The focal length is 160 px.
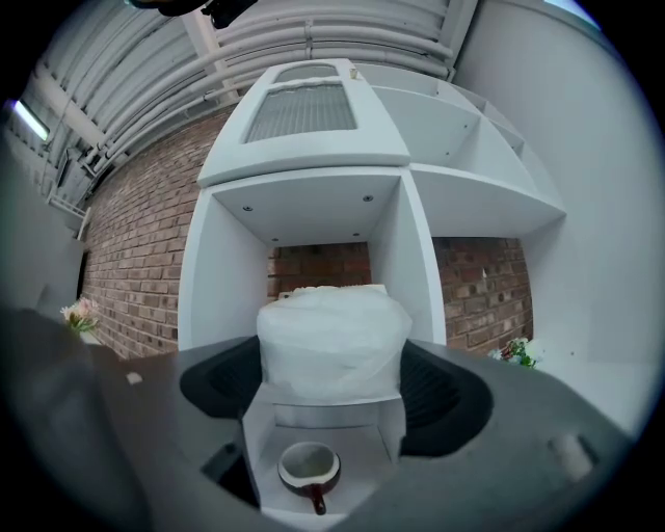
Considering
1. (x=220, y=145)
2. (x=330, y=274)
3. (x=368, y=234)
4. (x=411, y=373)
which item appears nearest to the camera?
(x=411, y=373)

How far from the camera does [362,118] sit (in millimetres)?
185

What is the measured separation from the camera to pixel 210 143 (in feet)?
2.070

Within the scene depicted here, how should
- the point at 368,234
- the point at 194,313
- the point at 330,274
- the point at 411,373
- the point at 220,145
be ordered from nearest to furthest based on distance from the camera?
the point at 411,373, the point at 194,313, the point at 220,145, the point at 368,234, the point at 330,274

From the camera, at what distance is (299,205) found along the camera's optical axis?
0.736 feet

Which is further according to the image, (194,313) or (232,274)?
(232,274)

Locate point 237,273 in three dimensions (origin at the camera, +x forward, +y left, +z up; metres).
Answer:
(0.238, 0.155, -0.017)

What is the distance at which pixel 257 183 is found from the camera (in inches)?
6.79

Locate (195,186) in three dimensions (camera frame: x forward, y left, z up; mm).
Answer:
(553, 628, 358)

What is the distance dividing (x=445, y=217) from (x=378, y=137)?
23.5 centimetres

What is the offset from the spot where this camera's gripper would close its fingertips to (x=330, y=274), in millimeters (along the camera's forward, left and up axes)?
(350, -7, 19)

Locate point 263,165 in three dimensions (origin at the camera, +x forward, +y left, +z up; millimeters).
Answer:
(168, 84, 121)

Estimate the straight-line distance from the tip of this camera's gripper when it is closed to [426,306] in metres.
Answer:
0.109

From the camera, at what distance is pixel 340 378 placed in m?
0.065

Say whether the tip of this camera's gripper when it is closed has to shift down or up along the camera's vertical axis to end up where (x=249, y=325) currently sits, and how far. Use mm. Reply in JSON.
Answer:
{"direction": "down", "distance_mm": 64}

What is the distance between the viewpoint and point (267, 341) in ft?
0.246

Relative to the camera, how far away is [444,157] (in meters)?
0.444

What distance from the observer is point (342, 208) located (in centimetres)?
23.9

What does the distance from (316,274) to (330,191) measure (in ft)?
0.955

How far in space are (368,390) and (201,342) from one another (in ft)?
0.622

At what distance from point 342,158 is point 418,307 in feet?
0.633

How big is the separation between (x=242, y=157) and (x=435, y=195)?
303 millimetres

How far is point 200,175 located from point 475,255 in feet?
2.619

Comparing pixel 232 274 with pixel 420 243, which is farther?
pixel 232 274

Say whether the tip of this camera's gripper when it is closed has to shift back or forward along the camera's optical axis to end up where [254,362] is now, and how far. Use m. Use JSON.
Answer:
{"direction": "back", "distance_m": 0.034}

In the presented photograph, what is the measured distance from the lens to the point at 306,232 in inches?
12.38

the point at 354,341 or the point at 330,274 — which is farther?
the point at 330,274
